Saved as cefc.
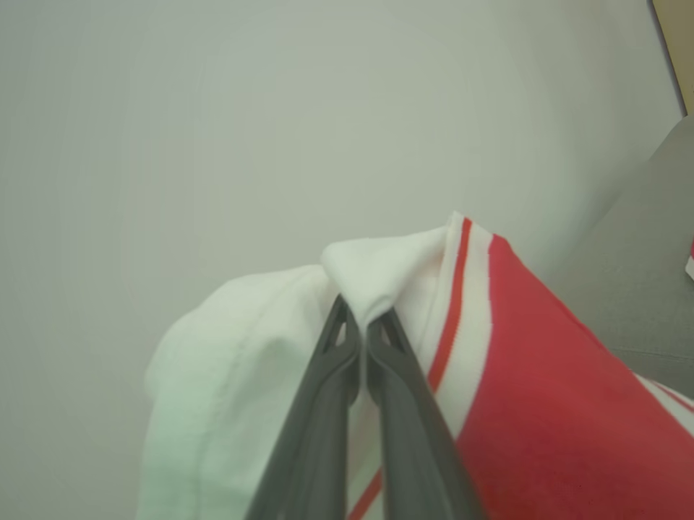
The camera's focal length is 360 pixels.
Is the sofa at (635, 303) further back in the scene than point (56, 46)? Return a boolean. True
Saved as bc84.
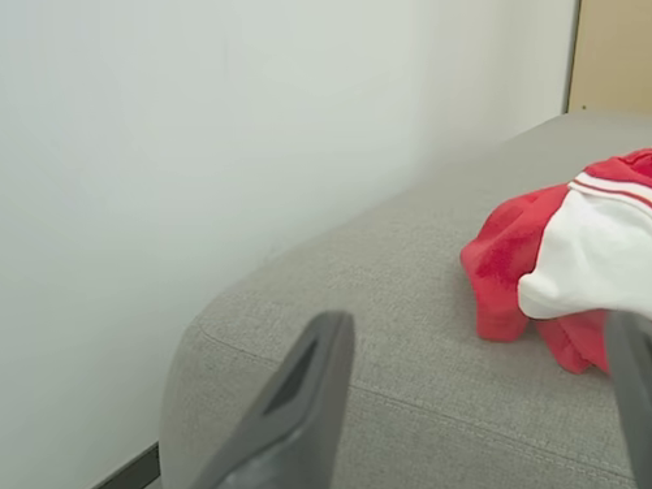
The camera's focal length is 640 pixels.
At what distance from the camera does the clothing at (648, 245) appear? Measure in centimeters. 34.9
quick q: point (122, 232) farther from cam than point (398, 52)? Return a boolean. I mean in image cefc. False
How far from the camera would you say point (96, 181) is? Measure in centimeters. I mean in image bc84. 69.6
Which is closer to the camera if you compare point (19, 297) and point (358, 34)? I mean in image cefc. point (19, 297)
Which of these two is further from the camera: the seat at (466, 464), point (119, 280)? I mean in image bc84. point (119, 280)
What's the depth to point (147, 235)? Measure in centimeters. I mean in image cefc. 47.6
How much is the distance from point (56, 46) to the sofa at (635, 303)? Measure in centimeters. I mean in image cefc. 85.9
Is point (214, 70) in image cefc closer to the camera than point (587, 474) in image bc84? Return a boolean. False
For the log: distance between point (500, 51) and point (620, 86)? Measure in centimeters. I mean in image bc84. 44.3
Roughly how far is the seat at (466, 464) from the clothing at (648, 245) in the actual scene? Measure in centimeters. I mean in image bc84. 17.8
